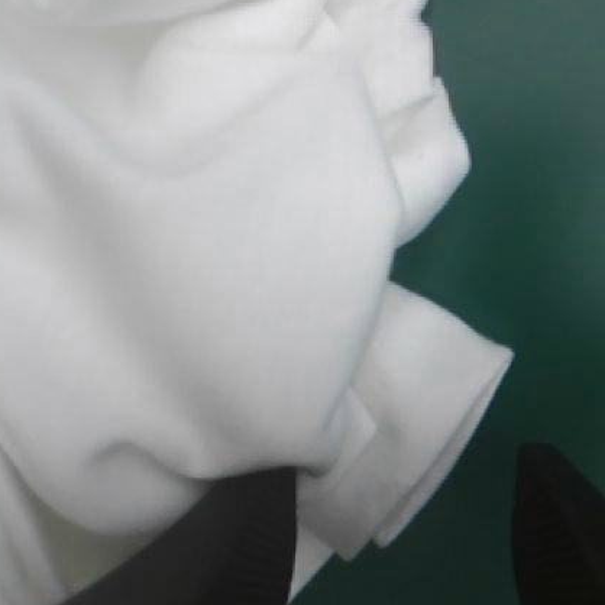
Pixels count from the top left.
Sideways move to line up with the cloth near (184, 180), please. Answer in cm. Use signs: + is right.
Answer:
-3.1
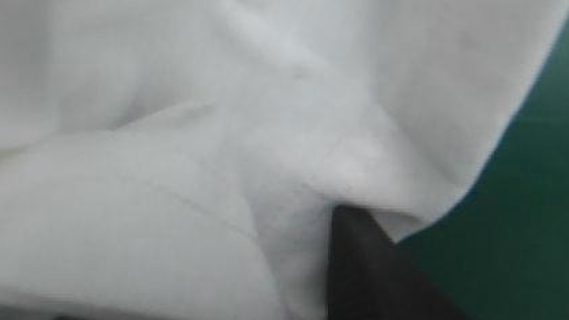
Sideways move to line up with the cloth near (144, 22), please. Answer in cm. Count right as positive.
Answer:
-1.9
